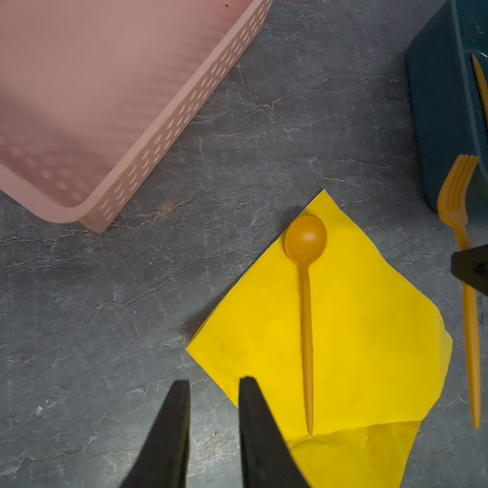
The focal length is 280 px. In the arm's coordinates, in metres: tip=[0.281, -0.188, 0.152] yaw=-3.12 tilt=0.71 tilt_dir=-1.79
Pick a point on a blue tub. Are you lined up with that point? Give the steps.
Blue tub: at (435, 126)
Going straight down, the gripper lands at: (206, 399)
Error right in the image ≈ 0.263 m
Error up in the image ≈ 0.199 m
Image right, in the arm's axes = (cos(yaw), sin(yaw)) = (cos(-3.12), sin(-3.12)) = (-1.000, -0.022)
Image up, in the arm's axes = (-sin(yaw), cos(yaw)) = (0.022, -1.000)
Move = error right × image right + error up × image up = 0.263 × (-1.000, -0.022) + 0.199 × (0.022, -1.000) = (-0.259, -0.205) m
New position = tip + move = (0.281, -0.188) + (-0.259, -0.205) = (0.022, -0.393) m
Distance to move = √((-0.259)² + (-0.205)²) = 0.330 m
Lined up (within 0.02 m)? 0.330 ≥ 0.02, so no
